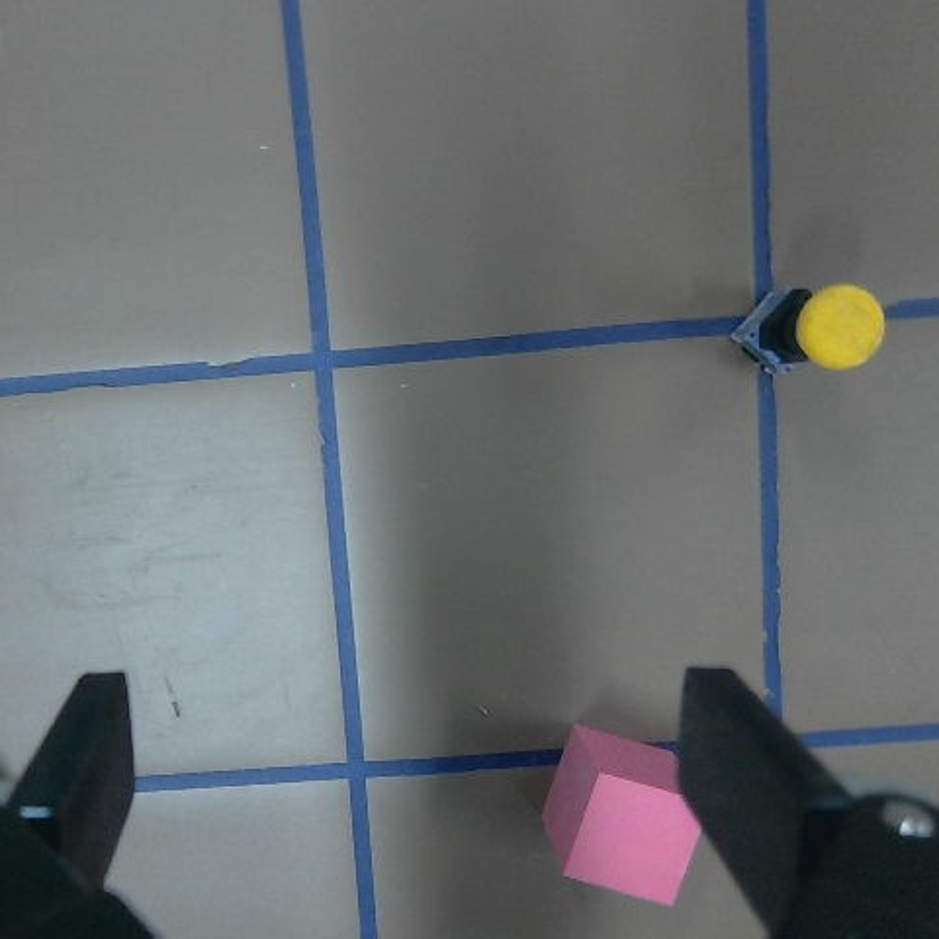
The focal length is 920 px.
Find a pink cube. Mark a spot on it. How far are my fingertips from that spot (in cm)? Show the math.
Where the fingertips would meet: pixel (404, 688), depth ≈ 15.9 cm
Pink cube: pixel (623, 814), depth ≈ 46.9 cm
Ahead = object depth - fingertip depth = 46.9 - 15.9 = 31.0 cm
Right of the fingertips ≈ 13.5 cm
Down from the fingertips ≈ 14.0 cm
Straight-line distance = √(ahead² + right² + down²) = √(31.0² + 13.5² + 14.0²) = 36.6 cm
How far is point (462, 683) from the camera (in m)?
0.526
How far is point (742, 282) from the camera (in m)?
0.491
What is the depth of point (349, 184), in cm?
49.0
